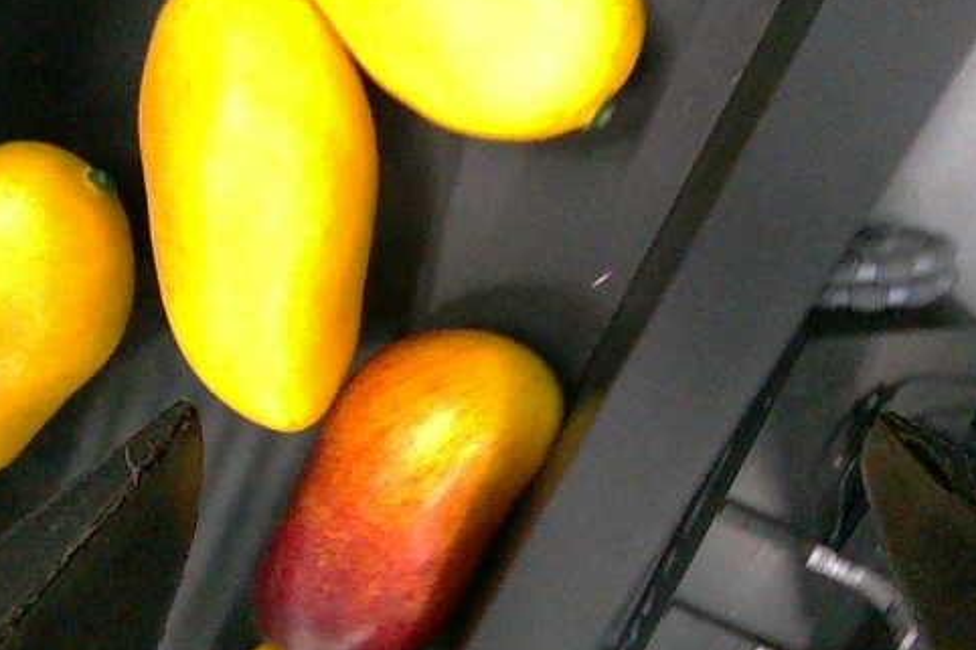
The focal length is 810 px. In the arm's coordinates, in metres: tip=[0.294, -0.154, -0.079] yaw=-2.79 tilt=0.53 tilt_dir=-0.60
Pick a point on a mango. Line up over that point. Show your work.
Mango: at (260, 187)
Where the gripper would land: (619, 327)
Error right in the picture ≈ -0.085 m
Error up in the picture ≈ 0.029 m
Picture right, in the arm's axes = (cos(yaw), sin(yaw)) = (cos(-2.79), sin(-2.79)) = (-0.939, -0.344)
Picture up, in the arm's axes = (-sin(yaw), cos(yaw)) = (0.344, -0.939)
Move = error right · picture right + error up · picture up = -0.085 · (-0.939, -0.344) + 0.029 · (0.344, -0.939) = (0.090, 0.002) m
Goal = tip + move = (0.294, -0.154) + (0.090, 0.002) = (0.384, -0.152) m
Distance to move = √(0.090² + 0.002²) = 0.090 m
Lined up already (within 0.02 m)? 0.090 ≥ 0.02, so no
